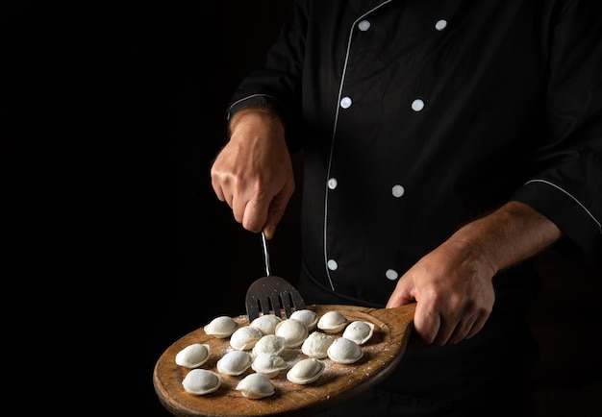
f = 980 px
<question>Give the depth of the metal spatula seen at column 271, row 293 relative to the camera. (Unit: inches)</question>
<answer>55.2</answer>
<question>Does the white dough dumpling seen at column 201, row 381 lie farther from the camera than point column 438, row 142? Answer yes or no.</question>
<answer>No.</answer>
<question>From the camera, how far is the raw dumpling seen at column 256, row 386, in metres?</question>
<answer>1.194</answer>
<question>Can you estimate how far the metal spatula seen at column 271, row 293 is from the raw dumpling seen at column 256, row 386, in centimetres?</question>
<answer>23.0</answer>
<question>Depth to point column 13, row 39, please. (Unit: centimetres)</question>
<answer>170.3</answer>
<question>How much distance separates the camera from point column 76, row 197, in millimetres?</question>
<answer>1868</answer>
